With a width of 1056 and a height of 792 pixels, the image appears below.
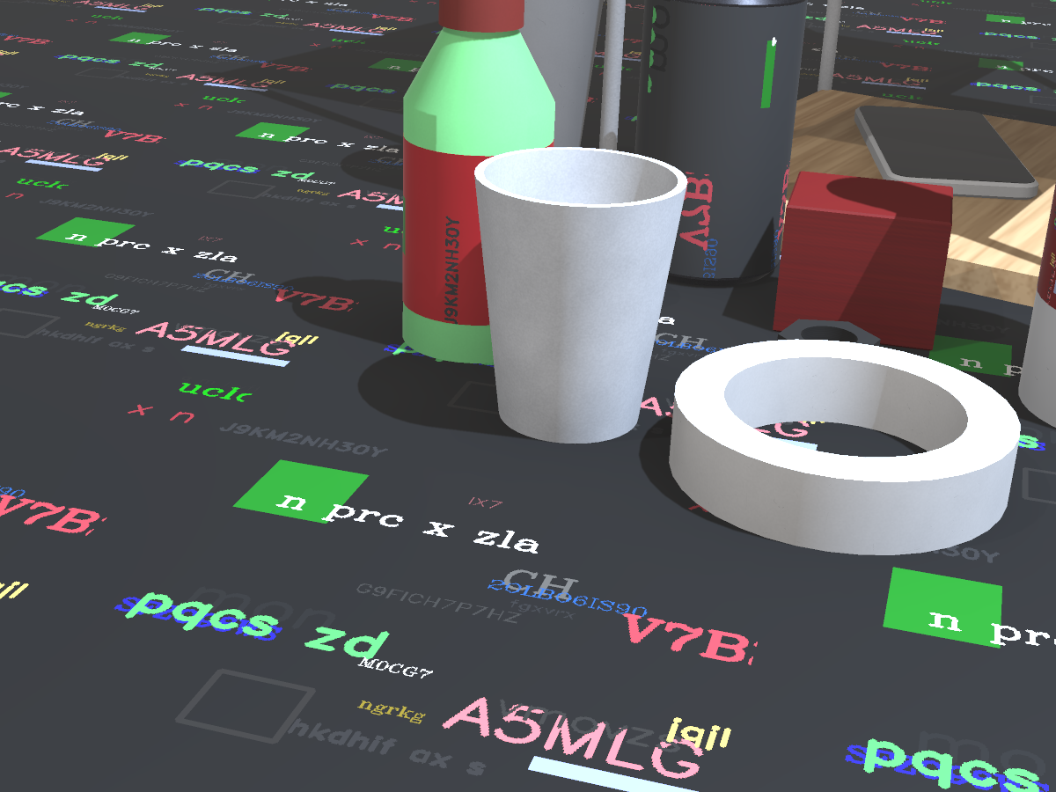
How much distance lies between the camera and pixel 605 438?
20.14 inches

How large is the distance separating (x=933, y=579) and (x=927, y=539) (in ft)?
0.053

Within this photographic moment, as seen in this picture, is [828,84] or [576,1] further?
[828,84]

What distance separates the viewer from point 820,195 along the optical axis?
0.599m

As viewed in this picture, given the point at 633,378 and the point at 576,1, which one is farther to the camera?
the point at 576,1

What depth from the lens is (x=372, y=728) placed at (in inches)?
14.36

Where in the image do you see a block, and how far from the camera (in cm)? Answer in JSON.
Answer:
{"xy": [865, 256], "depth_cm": 58.6}

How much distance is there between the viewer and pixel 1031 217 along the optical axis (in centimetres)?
71.5

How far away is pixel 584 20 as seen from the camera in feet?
2.295

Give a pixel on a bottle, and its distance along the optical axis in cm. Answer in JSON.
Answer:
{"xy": [443, 145], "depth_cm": 53.7}

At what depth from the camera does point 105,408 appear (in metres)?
0.521

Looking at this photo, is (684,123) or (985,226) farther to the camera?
(985,226)

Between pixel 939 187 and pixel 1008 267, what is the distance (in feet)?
0.190

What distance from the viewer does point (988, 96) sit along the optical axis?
3.291 feet

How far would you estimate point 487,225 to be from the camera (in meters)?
0.489

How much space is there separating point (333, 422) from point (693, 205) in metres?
0.199

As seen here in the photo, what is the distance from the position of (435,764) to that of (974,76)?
835 mm

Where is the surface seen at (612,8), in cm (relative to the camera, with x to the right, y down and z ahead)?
(3.8, -17.6, 70.1)

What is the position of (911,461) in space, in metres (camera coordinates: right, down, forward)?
(0.112, 0.019, 0.451)
